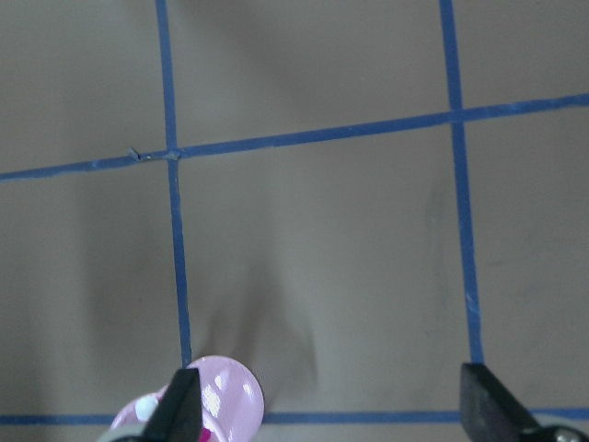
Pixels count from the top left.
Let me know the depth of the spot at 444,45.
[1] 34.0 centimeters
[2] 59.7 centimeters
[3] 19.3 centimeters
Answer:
1
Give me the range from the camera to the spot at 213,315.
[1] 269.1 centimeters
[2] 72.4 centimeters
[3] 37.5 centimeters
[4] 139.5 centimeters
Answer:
3
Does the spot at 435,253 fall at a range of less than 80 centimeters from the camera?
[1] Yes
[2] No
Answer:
1
